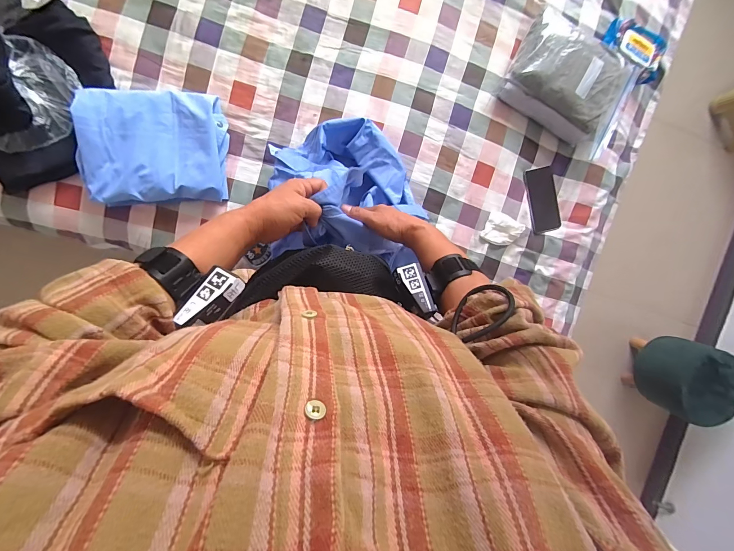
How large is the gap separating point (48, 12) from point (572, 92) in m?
1.06

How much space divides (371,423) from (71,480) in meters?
0.14

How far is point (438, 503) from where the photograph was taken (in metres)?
0.17

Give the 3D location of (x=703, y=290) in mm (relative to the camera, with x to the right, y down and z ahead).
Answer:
(1327, 61, 1312)

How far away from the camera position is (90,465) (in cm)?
15.5

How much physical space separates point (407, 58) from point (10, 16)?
0.77m

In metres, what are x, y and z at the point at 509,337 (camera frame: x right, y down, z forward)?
(0.132, 0.057, 0.308)

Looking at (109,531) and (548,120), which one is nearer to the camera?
(109,531)

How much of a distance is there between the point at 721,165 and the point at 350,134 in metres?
1.49

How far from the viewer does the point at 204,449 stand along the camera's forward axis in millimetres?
155

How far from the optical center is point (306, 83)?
72.8 cm

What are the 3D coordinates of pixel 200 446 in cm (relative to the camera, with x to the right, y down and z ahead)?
(-7.7, 7.9, 15.5)

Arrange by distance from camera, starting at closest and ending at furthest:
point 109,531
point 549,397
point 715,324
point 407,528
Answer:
1. point 109,531
2. point 407,528
3. point 549,397
4. point 715,324

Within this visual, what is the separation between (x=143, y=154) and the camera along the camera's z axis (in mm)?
663

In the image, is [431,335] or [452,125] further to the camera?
[452,125]

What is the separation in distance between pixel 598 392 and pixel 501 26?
1687mm

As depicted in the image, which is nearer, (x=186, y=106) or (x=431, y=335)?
(x=431, y=335)

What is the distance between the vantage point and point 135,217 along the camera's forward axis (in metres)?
0.71

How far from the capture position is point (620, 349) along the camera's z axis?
1505mm

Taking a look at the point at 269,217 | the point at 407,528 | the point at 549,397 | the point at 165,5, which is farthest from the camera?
the point at 165,5

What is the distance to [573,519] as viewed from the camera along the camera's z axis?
0.16m

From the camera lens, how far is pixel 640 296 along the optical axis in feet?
4.82

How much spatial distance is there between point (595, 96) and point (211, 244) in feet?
2.79
